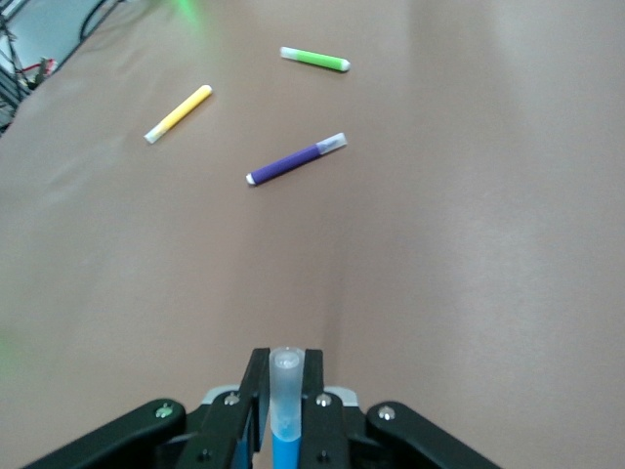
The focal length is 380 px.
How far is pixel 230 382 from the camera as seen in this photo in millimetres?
357

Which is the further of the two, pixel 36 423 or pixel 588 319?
pixel 36 423

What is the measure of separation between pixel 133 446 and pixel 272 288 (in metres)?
0.298

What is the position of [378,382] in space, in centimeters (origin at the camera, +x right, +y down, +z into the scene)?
(5.4, 12.4, 31.9)

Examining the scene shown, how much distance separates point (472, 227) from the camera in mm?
366

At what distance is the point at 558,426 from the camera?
26.8 centimetres

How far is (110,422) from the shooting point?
10.5 cm

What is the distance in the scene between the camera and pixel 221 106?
1.945ft

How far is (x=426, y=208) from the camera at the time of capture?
391 mm

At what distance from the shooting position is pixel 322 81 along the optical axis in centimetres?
55.0

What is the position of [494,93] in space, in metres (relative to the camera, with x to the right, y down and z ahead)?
(0.213, -0.169, 0.444)

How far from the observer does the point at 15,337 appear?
18.41 inches

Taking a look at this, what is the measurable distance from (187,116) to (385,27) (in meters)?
0.337

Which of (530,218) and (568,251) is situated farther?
(530,218)

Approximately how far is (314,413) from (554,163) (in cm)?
37.8

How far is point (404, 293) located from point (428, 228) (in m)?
0.074

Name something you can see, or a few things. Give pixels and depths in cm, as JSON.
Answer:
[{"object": "purple pen", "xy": [296, 160], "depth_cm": 47.1}, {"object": "blue marker", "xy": [284, 436], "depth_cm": 16.0}, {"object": "yellow pen", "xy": [178, 113], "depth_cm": 60.1}, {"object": "green pen", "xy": [314, 59], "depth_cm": 56.9}]

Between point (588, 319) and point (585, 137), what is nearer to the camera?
point (588, 319)
